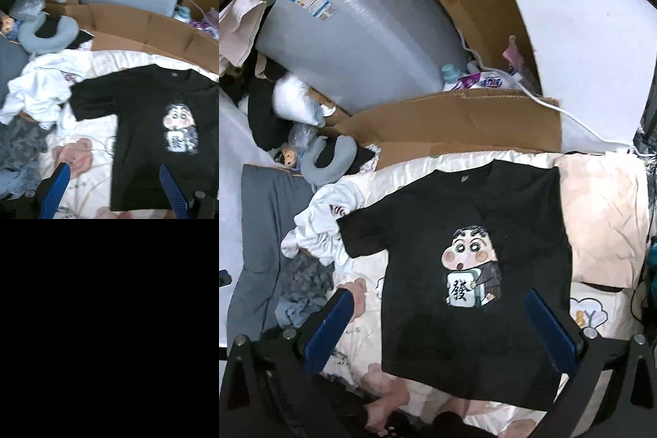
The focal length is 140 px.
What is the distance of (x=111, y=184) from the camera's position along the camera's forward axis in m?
0.536

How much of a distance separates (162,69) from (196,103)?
0.747 feet

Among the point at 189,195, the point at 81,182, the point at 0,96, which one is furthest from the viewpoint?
the point at 81,182

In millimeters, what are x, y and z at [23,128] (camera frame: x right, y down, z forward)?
(-334, 62, 480)

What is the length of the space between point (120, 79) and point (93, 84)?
4.81 inches

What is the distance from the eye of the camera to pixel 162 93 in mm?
600

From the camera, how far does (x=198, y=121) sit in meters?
0.554

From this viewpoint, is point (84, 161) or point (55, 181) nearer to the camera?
point (55, 181)

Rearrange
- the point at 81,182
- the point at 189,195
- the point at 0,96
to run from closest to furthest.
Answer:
the point at 189,195 < the point at 0,96 < the point at 81,182

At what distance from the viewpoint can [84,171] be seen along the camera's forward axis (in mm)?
567

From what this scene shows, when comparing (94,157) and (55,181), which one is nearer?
(55,181)

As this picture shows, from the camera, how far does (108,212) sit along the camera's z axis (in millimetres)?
501

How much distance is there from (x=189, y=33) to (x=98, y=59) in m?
0.432

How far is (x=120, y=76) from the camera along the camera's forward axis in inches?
24.88

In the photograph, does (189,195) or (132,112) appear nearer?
(189,195)

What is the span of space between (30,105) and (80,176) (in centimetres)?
35.7

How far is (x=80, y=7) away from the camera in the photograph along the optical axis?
572mm

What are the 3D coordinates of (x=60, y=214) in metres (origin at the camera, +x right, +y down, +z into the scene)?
(-0.226, 0.461, 0.484)

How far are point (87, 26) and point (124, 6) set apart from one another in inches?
11.30

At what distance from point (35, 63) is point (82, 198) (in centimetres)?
61.5

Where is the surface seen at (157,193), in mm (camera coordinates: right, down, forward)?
(201, 348, 499)

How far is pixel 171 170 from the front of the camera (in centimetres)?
8.8

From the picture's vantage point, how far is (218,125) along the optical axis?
20.83 inches
